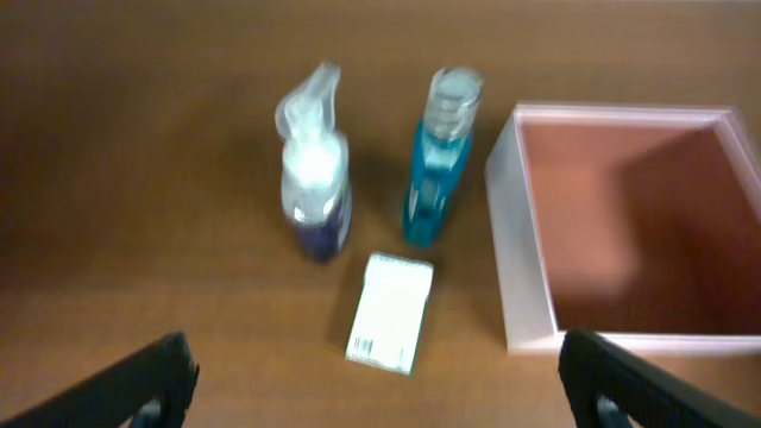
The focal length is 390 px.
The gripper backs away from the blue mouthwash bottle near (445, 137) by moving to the left.
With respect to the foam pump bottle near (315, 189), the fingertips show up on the right side of the frame.
